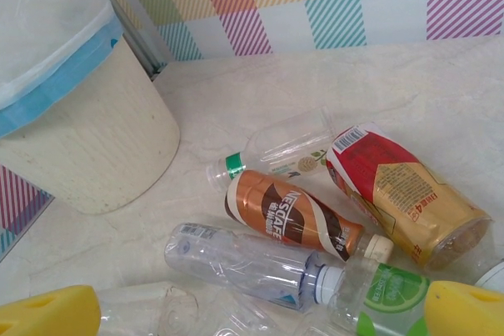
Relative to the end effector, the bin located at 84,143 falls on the left.
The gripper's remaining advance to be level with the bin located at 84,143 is 12 in.
